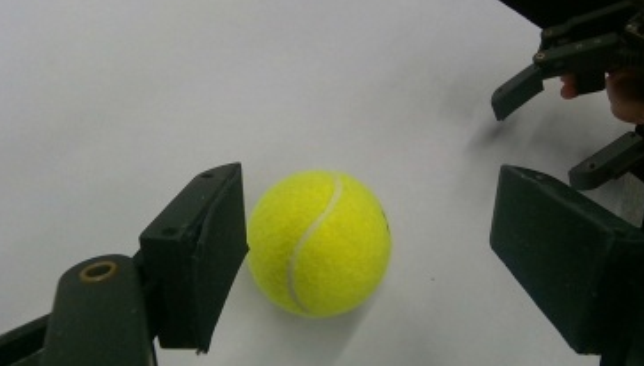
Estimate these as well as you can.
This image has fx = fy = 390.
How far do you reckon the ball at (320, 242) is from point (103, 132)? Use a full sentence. In the real scene, the ball at (320, 242) and point (103, 132) are separated by 14.6 centimeters, point to point.
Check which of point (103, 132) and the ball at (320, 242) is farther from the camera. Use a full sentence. Depth comparison of point (103, 132) and the ball at (320, 242): the farther is point (103, 132).
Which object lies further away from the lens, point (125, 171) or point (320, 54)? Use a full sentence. Of the pair point (125, 171) and point (320, 54), the one farther out is point (320, 54).
